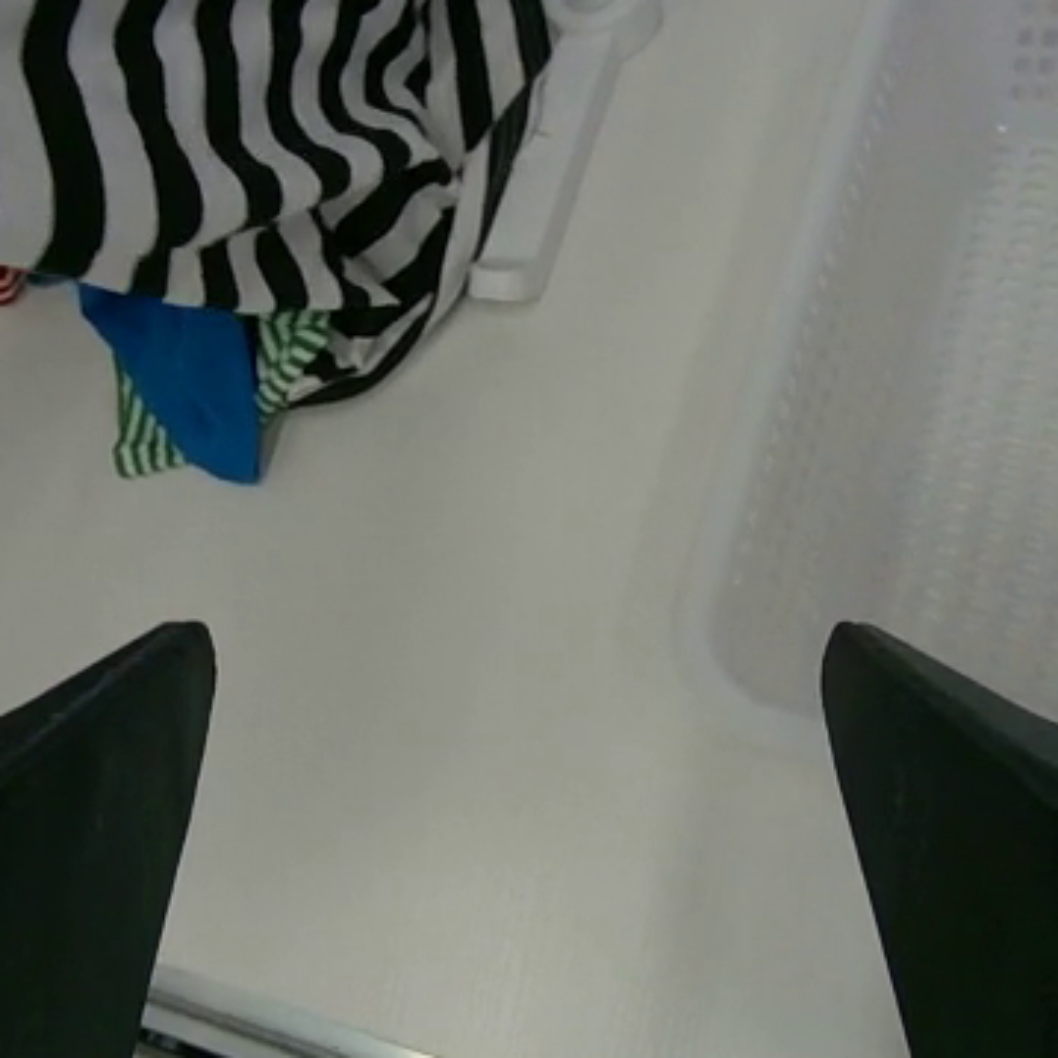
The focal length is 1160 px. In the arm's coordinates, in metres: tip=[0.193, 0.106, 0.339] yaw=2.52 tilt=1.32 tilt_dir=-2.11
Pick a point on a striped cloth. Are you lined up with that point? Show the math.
Striped cloth: at (139, 36)
Going straight down, the gripper lands at: (821, 898)
Offset right in the picture ≈ -0.183 m
Offset up in the picture ≈ 0.282 m
Picture right, in the arm's axes = (cos(yaw), sin(yaw)) = (cos(2.52), sin(2.52)) = (-0.813, 0.582)
Picture up, in the arm's axes = (-sin(yaw), cos(yaw)) = (-0.582, -0.813)
Move = offset right * picture right + offset up * picture up = -0.183 * (-0.813, 0.582) + 0.282 * (-0.582, -0.813) = (-0.015, -0.336) m
Target = tip + move = (0.193, 0.106) + (-0.015, -0.336) = (0.178, -0.230) m
Distance to move = sqrt((-0.015)^2 + (-0.336)^2) = 0.336 m
Lined up (within 0.02 m)? 0.336 >= 0.02, so no
